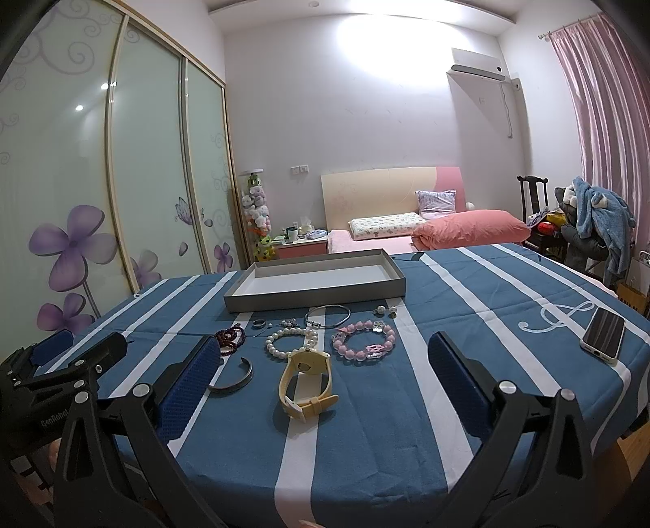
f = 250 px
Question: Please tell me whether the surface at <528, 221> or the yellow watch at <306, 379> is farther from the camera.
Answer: the surface at <528, 221>

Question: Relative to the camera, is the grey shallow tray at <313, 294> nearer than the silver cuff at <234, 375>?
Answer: no

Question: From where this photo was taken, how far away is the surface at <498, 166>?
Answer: 225.6 cm

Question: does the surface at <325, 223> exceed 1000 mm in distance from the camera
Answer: yes

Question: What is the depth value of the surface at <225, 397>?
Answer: 23.8 cm

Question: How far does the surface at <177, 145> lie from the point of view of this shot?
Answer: 140.0 cm

